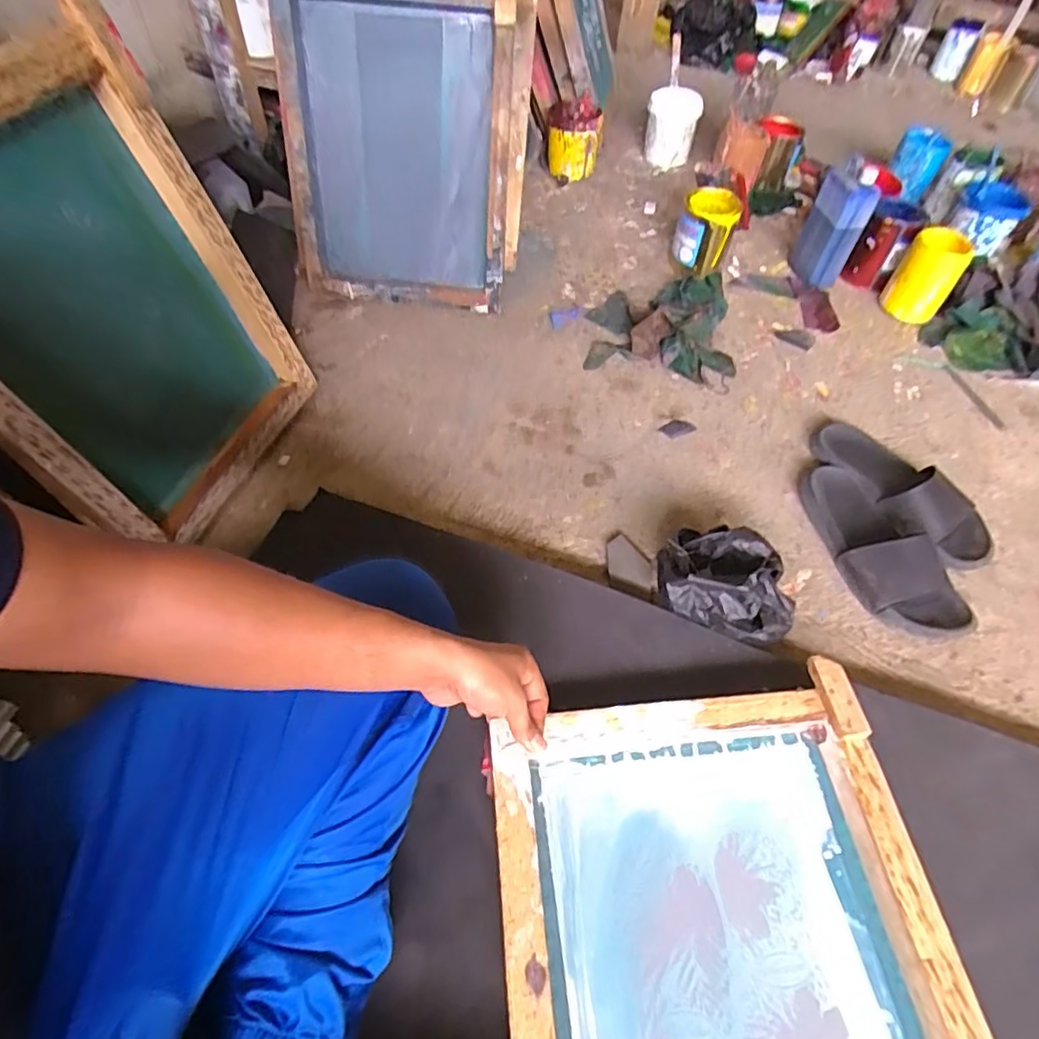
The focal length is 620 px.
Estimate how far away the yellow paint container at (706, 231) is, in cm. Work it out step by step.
Edges: (723, 187), (685, 269)
True size ≈ 17.6 cm
Apparent size = √((723 - 685)² + (269 - 187)²) = 90 px
Distance from the camera = focal length × true size / apparent size = 620 × 17.6 / 90 = 121.2 cm
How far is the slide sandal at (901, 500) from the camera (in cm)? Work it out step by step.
Edges: (822, 423), (991, 552)
True size ≈ 30.7 cm
Apparent size = √((991 - 822)² + (552 - 423)²) = 213 px
Distance from the camera = focal length × true size / apparent size = 620 × 30.7 / 213 = 89.4 cm
